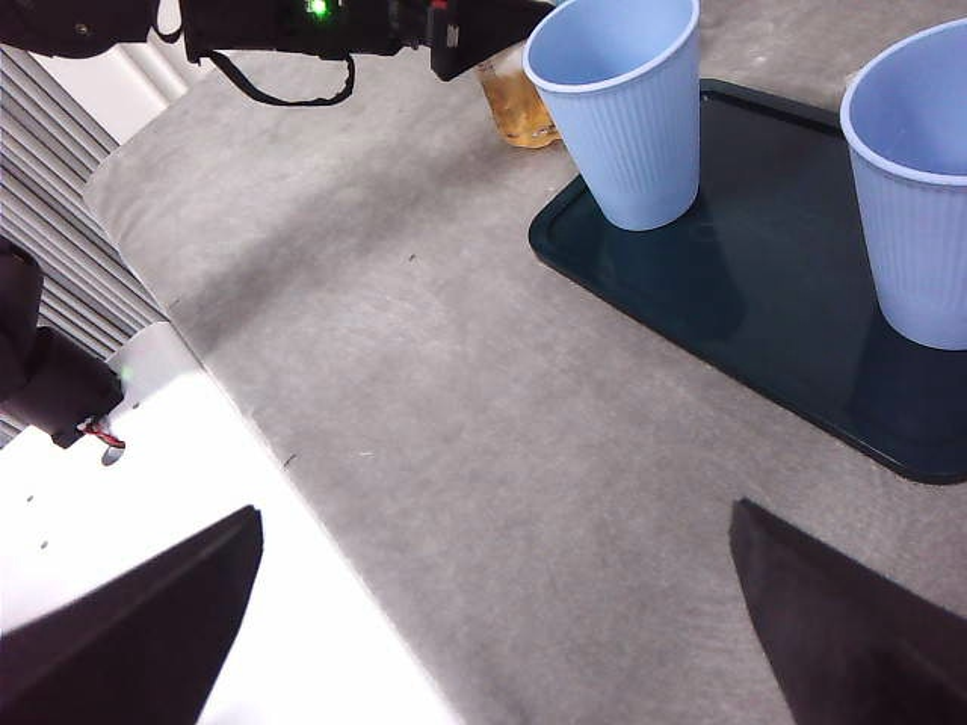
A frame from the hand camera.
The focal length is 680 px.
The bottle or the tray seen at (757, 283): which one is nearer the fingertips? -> the tray
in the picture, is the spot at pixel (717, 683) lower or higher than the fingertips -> lower
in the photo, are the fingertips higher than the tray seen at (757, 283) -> no
